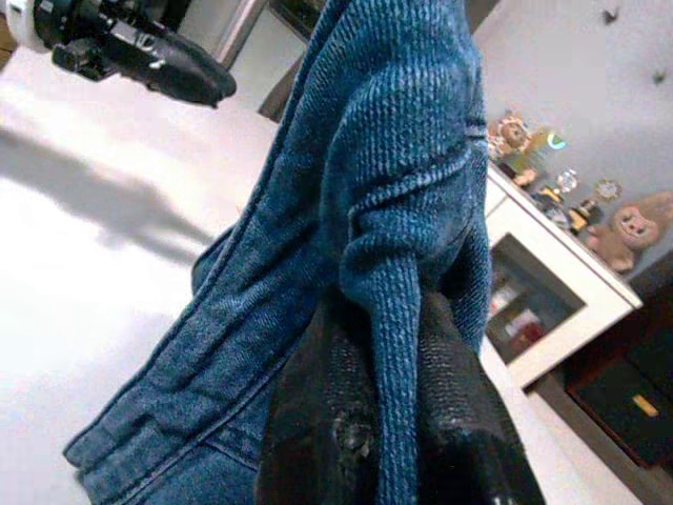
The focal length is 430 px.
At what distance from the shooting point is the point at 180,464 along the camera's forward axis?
132mm

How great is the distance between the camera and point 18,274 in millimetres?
248

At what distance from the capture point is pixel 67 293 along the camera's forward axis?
259 millimetres

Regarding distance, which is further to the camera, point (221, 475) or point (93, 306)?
point (93, 306)

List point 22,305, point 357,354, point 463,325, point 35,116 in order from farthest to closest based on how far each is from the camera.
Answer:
point 35,116 > point 22,305 > point 463,325 > point 357,354

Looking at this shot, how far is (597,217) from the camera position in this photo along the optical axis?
3.797ft

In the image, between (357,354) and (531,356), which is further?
(531,356)

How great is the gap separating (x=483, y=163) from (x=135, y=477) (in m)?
0.145

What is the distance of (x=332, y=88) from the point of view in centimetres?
8.2

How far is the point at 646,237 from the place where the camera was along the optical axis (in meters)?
1.076

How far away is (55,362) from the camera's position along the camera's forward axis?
0.734 ft

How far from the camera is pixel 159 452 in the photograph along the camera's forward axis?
13.5 cm

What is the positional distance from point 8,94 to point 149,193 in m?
0.143

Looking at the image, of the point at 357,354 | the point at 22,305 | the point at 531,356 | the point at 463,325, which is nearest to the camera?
the point at 357,354

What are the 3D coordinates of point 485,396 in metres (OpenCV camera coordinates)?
(0.021, 0.021, 0.059)

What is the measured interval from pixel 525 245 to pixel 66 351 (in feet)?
3.187

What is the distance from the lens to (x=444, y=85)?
70 mm

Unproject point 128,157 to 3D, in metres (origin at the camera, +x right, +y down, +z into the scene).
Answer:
(-0.203, -0.089, 0.408)

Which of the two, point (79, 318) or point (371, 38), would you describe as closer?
point (371, 38)

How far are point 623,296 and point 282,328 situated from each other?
1029mm

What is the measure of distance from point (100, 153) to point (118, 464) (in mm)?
322

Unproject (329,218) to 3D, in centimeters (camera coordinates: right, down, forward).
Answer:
(-0.2, -0.6, 8.9)

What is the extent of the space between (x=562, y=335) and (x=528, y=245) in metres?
0.218
